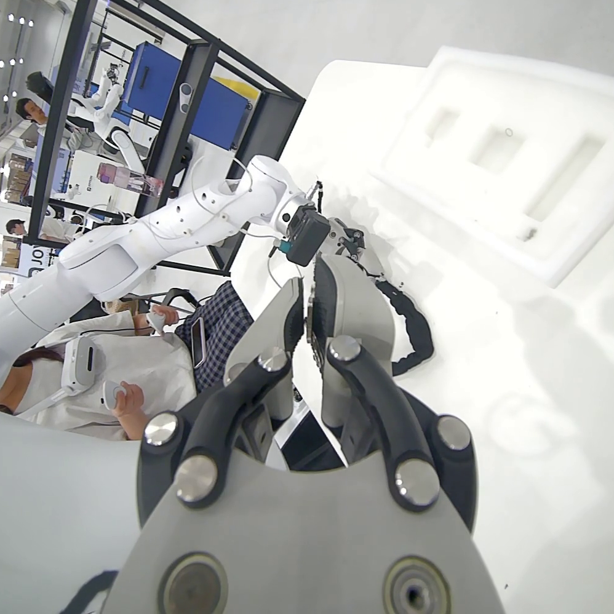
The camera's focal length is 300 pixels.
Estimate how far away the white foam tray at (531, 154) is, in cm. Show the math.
True span ≈ 20.5 cm
Edges: (472, 234), (575, 69)
Span in the image = sqrt((575 - 472)^2 + (234 - 69)^2) = 195 px
Depth = focal length * true span / span in the image = 300 * 20.5 / 195 = 31.5 cm
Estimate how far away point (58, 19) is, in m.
4.026
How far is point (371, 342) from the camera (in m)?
0.098
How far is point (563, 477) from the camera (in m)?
0.283
